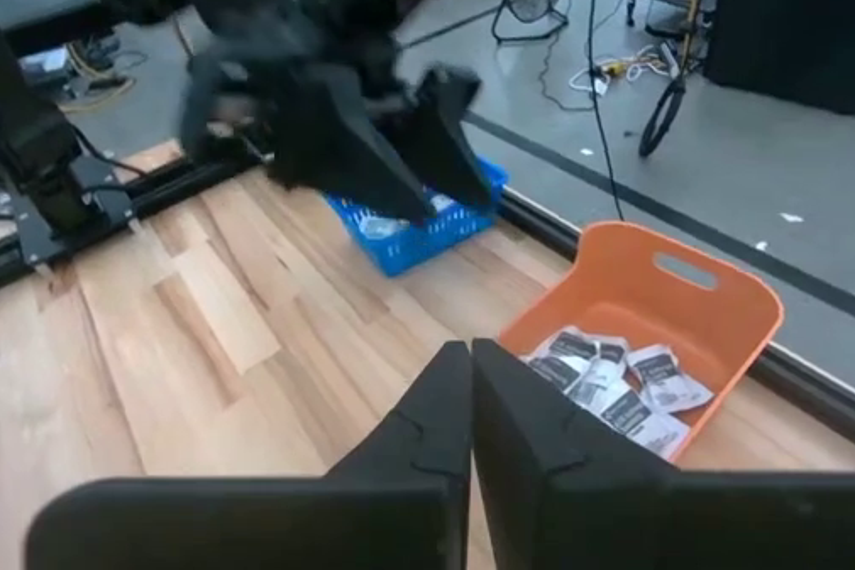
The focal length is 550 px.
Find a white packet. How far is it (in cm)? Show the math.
Pixel: (672, 391)
Endpoints: (634, 350), (690, 408)
Apparent span = sqrt((690 - 634)^2 + (408 - 350)^2) = 81 px
Actual span: about 5.4 cm
Depth = focal length * actual span / apparent span = 550 * 5.4 / 81 = 36.7 cm
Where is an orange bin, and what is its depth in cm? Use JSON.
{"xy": [647, 291], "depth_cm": 42.4}
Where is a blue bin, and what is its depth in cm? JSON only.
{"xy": [398, 242], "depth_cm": 49.5}
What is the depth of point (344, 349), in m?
0.469
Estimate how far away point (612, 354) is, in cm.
40.4
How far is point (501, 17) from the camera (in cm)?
320.3
